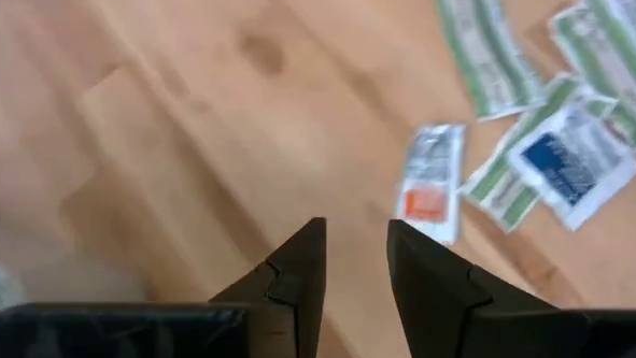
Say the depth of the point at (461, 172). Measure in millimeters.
182 mm
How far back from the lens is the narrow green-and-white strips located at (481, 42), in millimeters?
193 mm
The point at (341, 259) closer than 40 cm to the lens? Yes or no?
yes
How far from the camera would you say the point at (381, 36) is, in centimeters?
20.4 cm
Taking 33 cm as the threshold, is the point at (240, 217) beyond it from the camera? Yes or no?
no
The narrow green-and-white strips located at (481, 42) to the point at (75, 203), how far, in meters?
0.254 m
